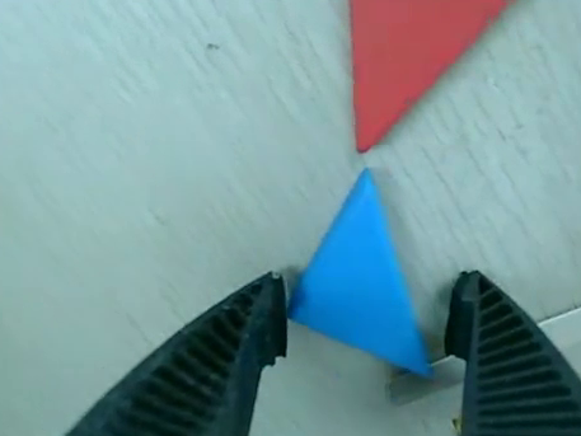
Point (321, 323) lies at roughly 0.120 m from the camera.
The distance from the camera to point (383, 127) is 0.103 m.
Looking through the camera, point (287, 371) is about 0.133 m away.
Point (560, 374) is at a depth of 0.092 m.
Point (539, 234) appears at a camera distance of 0.114 m.
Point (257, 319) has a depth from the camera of 0.109 m.
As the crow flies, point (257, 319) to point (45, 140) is 0.053 m.
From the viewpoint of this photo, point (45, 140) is 0.113 m away.
